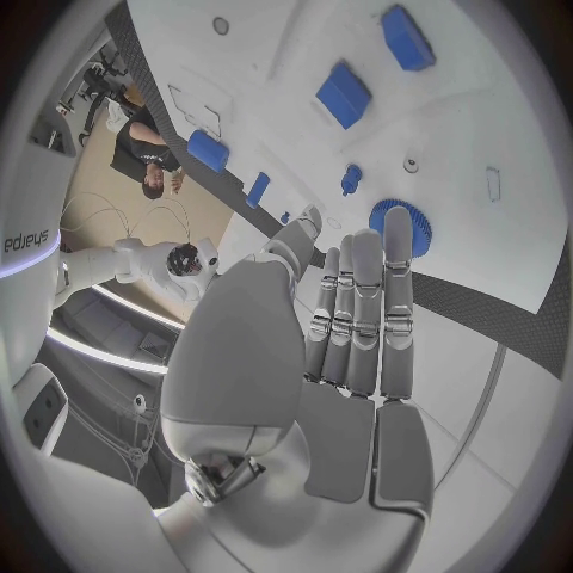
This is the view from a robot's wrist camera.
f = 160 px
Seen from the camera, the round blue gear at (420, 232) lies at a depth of 10.2 centimeters.
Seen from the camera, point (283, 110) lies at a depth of 9.5 centimeters.
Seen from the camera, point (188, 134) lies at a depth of 19.2 centimeters.
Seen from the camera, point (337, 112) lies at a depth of 5.7 centimeters.
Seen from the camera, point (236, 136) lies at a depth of 15.4 centimeters.
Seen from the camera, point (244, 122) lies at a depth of 12.7 centimeters.
